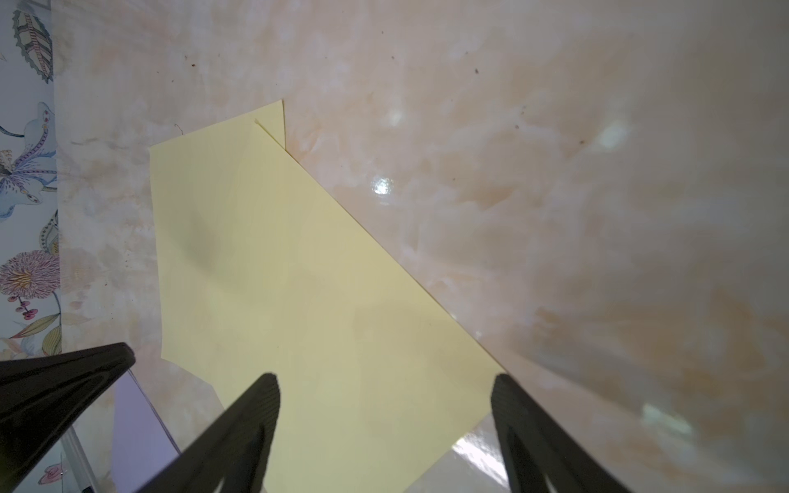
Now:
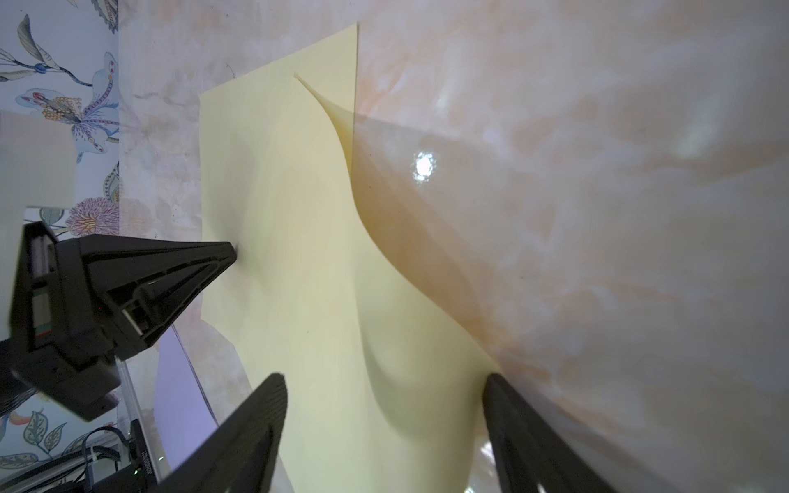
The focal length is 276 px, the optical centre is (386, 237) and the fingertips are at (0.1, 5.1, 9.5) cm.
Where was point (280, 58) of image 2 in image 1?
[224, 120]
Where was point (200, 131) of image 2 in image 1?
[151, 178]
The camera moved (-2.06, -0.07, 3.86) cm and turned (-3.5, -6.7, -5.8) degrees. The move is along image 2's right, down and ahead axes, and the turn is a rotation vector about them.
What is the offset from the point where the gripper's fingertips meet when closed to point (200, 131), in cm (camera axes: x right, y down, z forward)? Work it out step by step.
Match in image 1: (151, 178)
Lens distortion: small, but non-square pixels can throw off triangulation
Depth by eye ≈ 24.7 cm
Right of the camera ≈ -16.6 cm
Down from the camera ≈ -8.9 cm
Offset = (right, down, depth) − fingertips = (-16.6, -8.9, 24.7) − (0.1, 5.1, 9.5) = (-16.7, -14.0, 15.2) cm
Between the fingers? no
